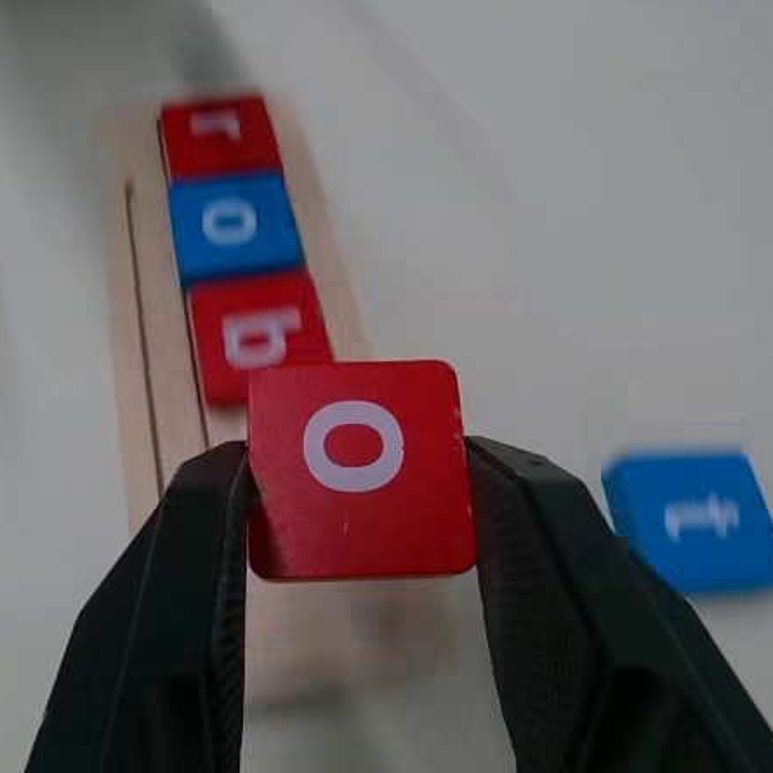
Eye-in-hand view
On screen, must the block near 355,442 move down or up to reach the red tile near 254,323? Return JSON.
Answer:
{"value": "up"}
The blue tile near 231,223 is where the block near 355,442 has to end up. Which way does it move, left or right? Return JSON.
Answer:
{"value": "left"}
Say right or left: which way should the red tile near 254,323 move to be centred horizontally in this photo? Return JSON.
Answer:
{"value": "right"}
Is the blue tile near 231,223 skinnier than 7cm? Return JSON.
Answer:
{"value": true}
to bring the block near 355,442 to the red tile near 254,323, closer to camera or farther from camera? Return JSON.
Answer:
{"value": "farther"}
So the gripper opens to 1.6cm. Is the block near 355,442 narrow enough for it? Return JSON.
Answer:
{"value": false}
